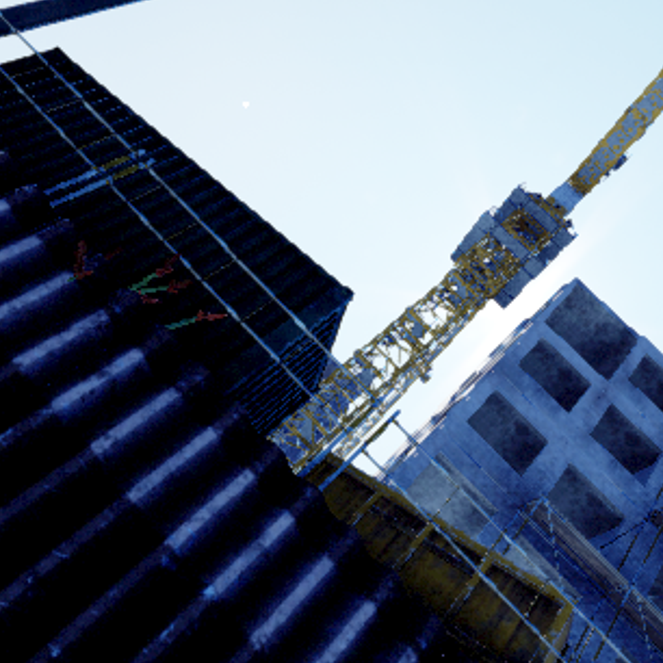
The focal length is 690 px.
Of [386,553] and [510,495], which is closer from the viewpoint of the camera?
[386,553]

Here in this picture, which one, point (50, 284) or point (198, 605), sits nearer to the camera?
point (198, 605)

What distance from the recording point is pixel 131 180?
30.2ft

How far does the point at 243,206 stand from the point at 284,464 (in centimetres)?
415

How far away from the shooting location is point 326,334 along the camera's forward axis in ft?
31.0

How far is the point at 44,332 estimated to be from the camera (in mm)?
6445

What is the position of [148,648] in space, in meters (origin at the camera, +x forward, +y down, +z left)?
(5.38, 2.30, 1.31)

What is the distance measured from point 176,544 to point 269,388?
3492mm

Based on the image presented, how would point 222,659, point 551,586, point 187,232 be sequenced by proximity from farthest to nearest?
point 187,232 → point 551,586 → point 222,659

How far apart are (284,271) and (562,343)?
938 inches

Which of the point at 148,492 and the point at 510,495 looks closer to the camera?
the point at 148,492

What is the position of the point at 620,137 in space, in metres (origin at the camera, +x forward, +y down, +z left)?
(50.67, -14.90, -22.26)

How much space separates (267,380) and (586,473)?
21.7m

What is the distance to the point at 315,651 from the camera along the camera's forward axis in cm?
576

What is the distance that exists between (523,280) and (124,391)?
44811mm

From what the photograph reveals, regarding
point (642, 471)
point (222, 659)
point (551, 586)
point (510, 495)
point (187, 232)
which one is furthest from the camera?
point (642, 471)

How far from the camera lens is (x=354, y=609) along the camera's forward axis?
19.6 feet

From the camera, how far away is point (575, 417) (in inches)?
1111

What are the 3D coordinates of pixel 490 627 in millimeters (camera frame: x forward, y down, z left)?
(7491, 3106, -1713)

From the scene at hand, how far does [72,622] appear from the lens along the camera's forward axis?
5316 mm

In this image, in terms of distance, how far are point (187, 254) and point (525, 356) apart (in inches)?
1010

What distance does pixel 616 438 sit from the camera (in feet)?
101

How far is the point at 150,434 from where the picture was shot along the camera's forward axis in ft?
20.5
